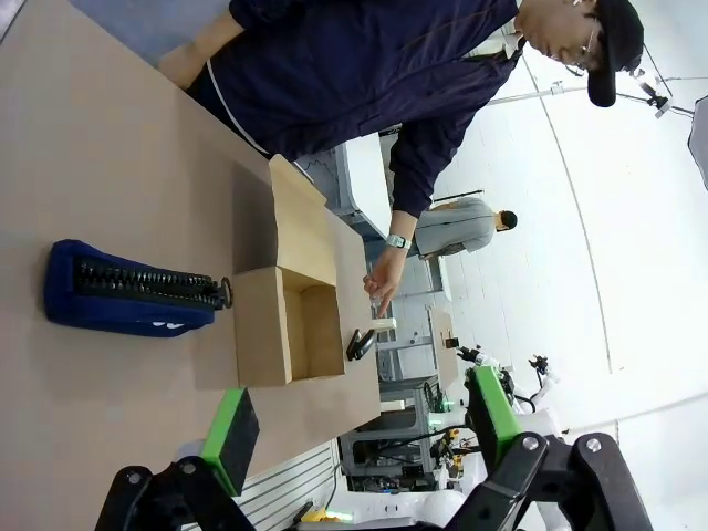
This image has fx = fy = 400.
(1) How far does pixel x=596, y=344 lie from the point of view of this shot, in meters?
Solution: ~3.665 m.
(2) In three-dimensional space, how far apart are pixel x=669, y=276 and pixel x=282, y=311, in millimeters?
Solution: ~4470 mm.
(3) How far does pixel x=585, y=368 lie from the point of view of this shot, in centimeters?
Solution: ~366.9 cm.
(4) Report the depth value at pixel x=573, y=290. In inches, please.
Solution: ~152.6 in.
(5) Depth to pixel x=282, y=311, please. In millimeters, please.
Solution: ~596 mm.
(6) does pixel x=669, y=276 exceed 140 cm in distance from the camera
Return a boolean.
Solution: True
